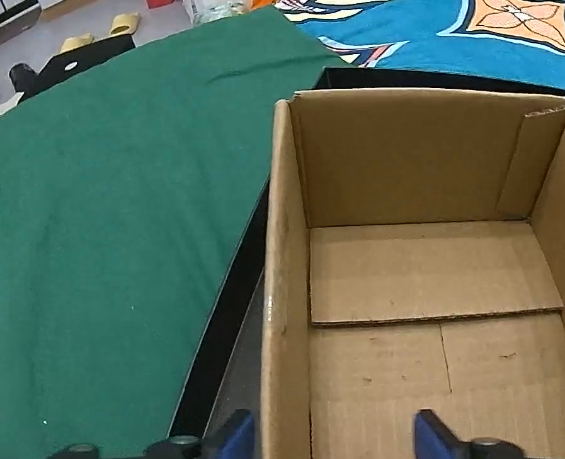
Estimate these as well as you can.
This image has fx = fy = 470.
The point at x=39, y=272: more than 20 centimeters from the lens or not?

Yes

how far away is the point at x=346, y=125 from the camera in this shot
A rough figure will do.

23 centimeters

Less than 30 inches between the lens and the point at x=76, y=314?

Yes

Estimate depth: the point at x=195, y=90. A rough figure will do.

46 centimeters

